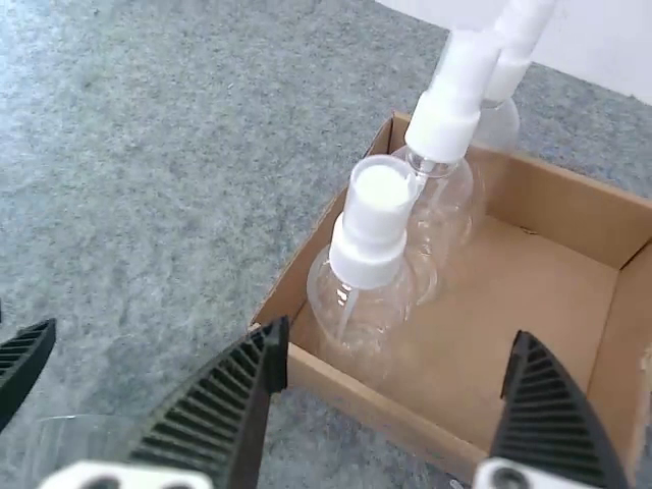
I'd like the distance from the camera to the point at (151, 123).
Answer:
0.328 m
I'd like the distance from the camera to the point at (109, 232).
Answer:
0.280 m
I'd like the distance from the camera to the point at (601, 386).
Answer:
0.219 m
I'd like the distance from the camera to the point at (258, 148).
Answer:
0.317 m
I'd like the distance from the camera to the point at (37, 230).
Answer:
0.282 m
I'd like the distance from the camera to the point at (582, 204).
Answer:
0.247 m
